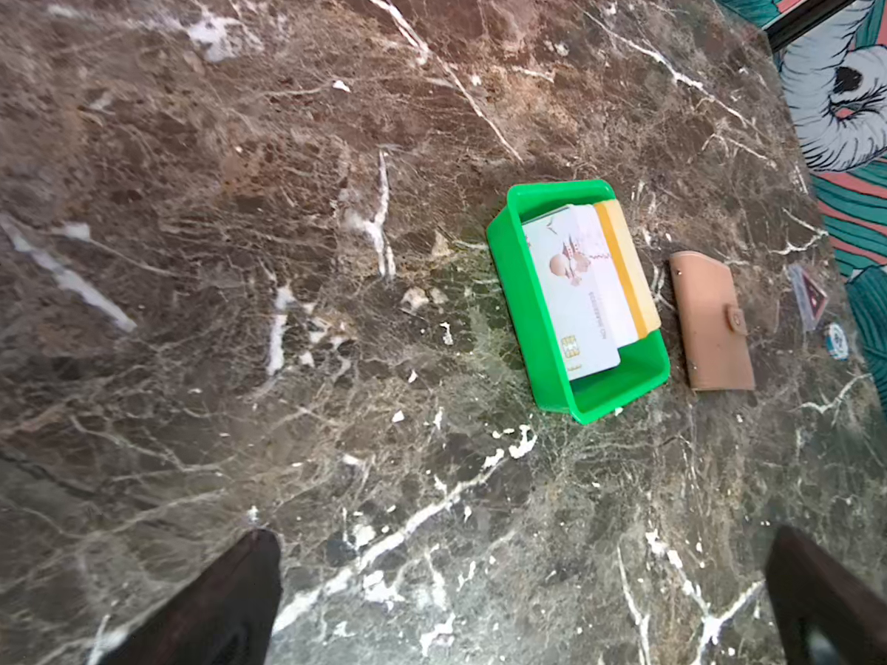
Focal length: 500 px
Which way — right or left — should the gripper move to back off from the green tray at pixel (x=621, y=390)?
Left.

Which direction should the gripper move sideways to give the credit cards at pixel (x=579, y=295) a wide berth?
Left.

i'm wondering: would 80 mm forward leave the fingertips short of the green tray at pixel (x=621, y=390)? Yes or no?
Yes.

